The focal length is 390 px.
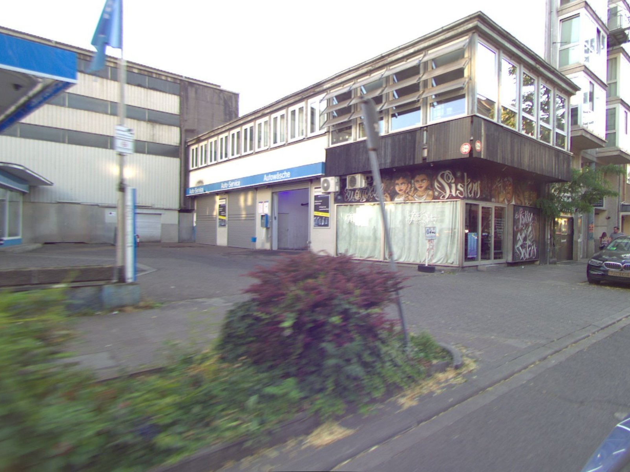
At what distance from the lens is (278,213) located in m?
21.2

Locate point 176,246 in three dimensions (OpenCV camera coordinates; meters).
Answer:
(-7.88, 0.58, 22.31)

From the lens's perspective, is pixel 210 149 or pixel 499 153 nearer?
pixel 499 153

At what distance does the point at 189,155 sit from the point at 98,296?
22.8 m

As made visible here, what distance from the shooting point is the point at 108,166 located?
24141mm

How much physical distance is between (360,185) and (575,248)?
1347 centimetres

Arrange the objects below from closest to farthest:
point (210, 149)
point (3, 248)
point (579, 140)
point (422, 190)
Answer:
point (422, 190)
point (3, 248)
point (579, 140)
point (210, 149)

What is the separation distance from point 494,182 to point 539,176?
3.57m

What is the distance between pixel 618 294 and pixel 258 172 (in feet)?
51.4

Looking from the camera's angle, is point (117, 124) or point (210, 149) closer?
point (117, 124)

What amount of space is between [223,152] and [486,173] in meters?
15.1

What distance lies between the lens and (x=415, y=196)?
46.4ft

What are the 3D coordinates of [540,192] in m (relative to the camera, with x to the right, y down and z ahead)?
(9.78, -1.81, 16.96)

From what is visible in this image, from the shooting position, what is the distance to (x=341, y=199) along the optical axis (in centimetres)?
1619

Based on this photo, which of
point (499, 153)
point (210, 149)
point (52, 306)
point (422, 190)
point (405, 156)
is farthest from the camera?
point (210, 149)

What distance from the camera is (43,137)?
22091mm

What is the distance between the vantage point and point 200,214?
27142mm

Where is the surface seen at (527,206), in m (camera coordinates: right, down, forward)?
(8.54, -1.15, 15.67)

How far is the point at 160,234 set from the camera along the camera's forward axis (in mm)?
26470

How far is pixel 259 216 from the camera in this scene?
21.2 meters

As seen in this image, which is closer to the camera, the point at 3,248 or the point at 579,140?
the point at 3,248

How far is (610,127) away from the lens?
21.8m

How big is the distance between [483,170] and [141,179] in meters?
20.8
